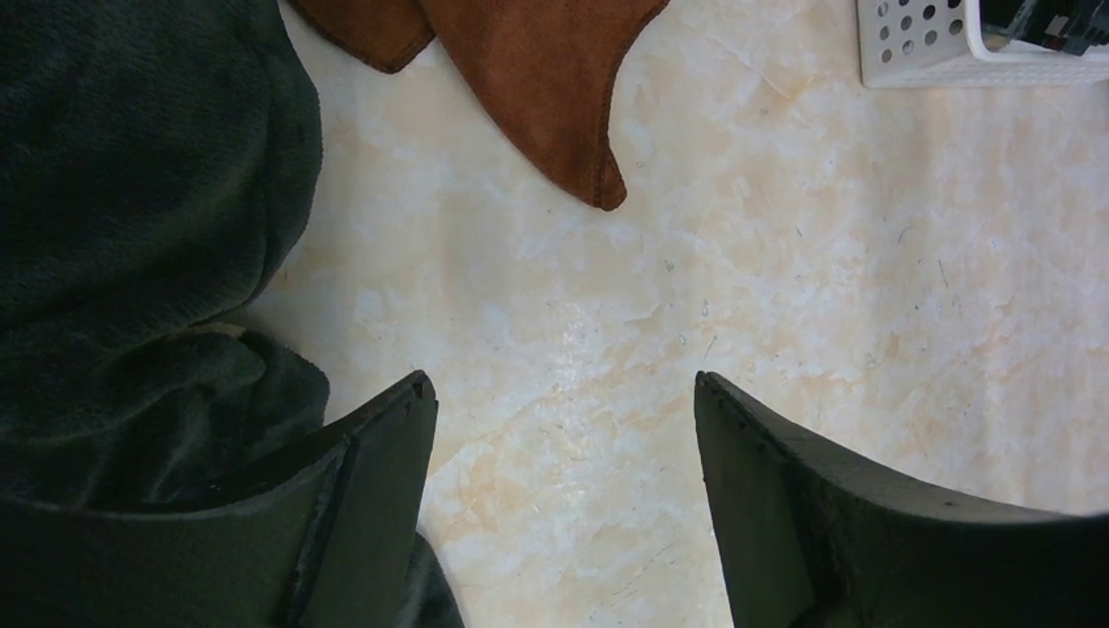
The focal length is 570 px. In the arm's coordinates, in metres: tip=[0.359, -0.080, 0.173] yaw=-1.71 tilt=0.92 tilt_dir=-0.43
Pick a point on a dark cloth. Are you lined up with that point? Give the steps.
Dark cloth: at (160, 107)
Going straight down, the gripper lands at: (458, 350)
Error right in the image ≈ -0.100 m
Error up in the image ≈ 0.074 m
Image right, in the arm's axes = (cos(yaw), sin(yaw)) = (cos(-1.71), sin(-1.71)) = (-0.139, -0.990)
Image up, in the arm's axes = (-sin(yaw), cos(yaw)) = (0.990, -0.139)
Move = error right × image right + error up × image up = -0.100 × (-0.139, -0.990) + 0.074 × (0.990, -0.139) = (0.087, 0.089) m
New position = tip + move = (0.359, -0.080) + (0.087, 0.089) = (0.446, 0.009) m
Length of the move = √(0.087² + 0.089²) = 0.124 m
Lined up (within 0.02 m)? 0.124 ≥ 0.02, so no
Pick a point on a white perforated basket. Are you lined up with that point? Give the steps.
White perforated basket: at (922, 49)
Going straight down, the gripper lands at: (458, 350)
Error right in the image ≈ 0.275 m
Error up in the image ≈ 0.183 m
Image right, in the arm's axes = (cos(yaw), sin(yaw)) = (cos(-1.71), sin(-1.71)) = (-0.139, -0.990)
Image up, in the arm's axes = (-sin(yaw), cos(yaw)) = (0.990, -0.139)
Move = error right × image right + error up × image up = 0.275 × (-0.139, -0.990) + 0.183 × (0.990, -0.139) = (0.143, -0.298) m
New position = tip + move = (0.359, -0.080) + (0.143, -0.298) = (0.502, -0.378) m
Length of the move = √(0.143² + (-0.298)²) = 0.331 m
Lined up (within 0.02 m)? 0.331 ≥ 0.02, so no
